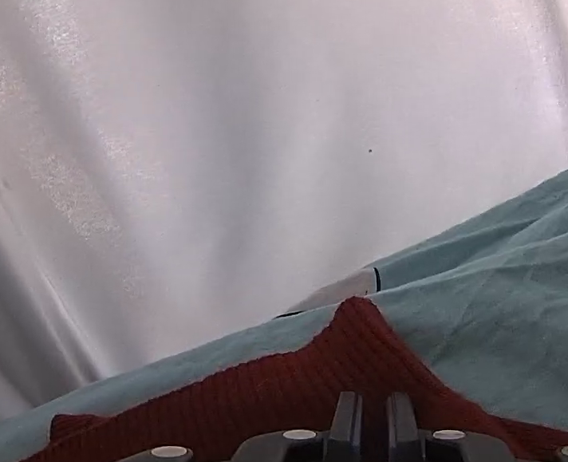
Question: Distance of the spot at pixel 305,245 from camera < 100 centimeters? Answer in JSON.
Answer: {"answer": true}

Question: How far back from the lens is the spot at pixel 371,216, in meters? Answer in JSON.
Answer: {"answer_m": 0.380}

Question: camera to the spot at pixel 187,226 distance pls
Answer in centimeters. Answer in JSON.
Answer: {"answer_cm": 38.4}

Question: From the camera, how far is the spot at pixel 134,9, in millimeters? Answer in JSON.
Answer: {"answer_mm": 315}

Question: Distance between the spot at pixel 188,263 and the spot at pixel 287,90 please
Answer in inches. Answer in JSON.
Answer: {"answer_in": 5.1}

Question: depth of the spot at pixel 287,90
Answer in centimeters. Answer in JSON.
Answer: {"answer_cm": 34.2}

